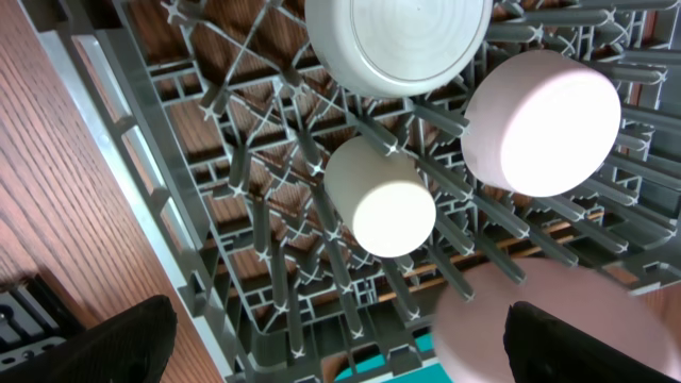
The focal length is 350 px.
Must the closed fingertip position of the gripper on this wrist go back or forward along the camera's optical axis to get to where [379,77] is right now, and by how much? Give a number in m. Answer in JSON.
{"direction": "forward", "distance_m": 0.112}

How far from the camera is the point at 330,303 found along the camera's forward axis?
15.37 inches

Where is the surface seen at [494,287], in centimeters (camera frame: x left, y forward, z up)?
(-13.3, 30.1, -8.3)

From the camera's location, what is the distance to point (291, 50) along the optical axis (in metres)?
0.269

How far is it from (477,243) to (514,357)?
29.4cm

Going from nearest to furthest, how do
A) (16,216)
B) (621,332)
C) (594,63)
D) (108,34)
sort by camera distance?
(108,34), (621,332), (16,216), (594,63)

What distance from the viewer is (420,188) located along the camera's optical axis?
0.718 feet

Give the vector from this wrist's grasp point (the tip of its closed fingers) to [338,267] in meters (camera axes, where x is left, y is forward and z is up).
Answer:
(0.002, 0.200, -0.030)

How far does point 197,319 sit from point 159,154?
11.8 cm

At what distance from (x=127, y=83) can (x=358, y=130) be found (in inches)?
6.60

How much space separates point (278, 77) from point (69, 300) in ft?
0.952

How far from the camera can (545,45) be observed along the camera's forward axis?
309mm

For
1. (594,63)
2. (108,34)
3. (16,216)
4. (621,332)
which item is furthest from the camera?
(594,63)

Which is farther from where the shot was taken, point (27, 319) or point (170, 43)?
point (27, 319)

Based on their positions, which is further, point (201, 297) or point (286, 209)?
point (286, 209)

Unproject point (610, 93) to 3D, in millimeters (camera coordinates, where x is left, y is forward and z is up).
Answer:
(-193, 246, 72)

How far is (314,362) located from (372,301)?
0.293 feet

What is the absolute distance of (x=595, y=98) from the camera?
0.805 ft

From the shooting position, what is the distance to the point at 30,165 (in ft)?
0.889

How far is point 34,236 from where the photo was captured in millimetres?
295

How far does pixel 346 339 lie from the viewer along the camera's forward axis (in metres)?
0.356

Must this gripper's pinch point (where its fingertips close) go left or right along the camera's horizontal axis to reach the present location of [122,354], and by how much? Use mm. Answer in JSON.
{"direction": "left", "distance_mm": 46}

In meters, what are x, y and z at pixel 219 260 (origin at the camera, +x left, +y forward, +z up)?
(0.115, 0.326, -0.064)

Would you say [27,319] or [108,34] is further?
[27,319]

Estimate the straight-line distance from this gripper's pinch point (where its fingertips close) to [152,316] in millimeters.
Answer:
47

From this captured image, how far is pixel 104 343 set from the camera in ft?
0.223

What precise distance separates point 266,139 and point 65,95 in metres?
0.151
